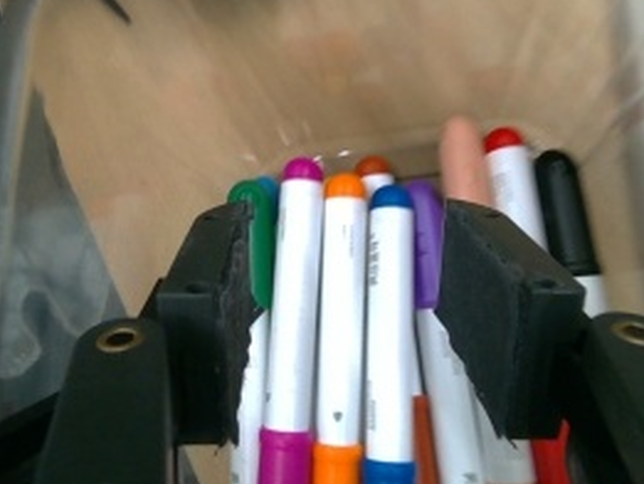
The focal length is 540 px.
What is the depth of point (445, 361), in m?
0.181
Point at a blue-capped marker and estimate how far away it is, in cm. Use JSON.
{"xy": [388, 477], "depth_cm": 16.2}
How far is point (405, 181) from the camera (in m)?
0.220
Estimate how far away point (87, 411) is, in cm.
5.7
